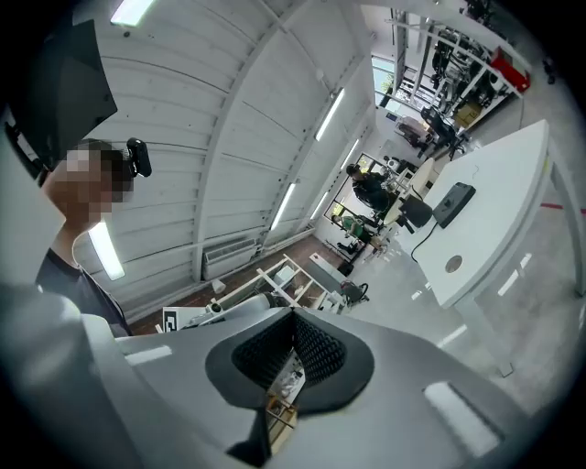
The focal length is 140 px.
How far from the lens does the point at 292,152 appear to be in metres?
2.630

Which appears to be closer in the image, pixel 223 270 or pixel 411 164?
pixel 223 270

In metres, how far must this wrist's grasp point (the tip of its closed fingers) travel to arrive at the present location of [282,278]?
2.964

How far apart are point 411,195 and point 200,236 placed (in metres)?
2.470

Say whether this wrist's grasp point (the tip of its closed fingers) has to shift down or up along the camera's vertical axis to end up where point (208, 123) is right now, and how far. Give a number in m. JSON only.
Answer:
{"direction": "up", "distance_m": 1.356}

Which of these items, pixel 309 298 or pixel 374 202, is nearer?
pixel 374 202

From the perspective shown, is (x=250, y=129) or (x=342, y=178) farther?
(x=342, y=178)

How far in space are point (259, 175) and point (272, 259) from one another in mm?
2537

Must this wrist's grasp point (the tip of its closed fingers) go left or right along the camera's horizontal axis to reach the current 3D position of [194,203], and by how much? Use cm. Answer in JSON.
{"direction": "left", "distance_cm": 141.5}

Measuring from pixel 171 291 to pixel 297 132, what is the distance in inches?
158.43

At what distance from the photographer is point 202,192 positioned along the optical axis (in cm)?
158.6

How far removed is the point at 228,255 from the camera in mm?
2654

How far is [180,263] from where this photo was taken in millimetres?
2085

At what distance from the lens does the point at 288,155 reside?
260.6 cm

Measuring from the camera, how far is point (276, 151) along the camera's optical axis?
2306 millimetres

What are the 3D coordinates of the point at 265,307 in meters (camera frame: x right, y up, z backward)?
(-0.033, -0.080, -0.149)

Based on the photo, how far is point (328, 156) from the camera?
12.567ft

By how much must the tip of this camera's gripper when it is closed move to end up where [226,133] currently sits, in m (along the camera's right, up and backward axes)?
(-0.762, 1.251, -1.169)

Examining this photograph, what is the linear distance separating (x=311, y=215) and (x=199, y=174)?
411.7 cm

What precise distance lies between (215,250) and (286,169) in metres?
2.220

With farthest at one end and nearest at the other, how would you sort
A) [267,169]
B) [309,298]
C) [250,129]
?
1. [309,298]
2. [267,169]
3. [250,129]

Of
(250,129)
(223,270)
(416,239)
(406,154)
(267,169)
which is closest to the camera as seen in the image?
(416,239)

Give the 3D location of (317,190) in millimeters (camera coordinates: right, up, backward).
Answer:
(796, 1599, -4550)

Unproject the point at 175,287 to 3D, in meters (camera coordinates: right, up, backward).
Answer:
(-2.391, -0.994, -2.213)

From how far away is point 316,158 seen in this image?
3.446m

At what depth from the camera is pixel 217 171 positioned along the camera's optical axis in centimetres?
170.6

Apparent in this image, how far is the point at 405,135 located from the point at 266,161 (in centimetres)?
573.8
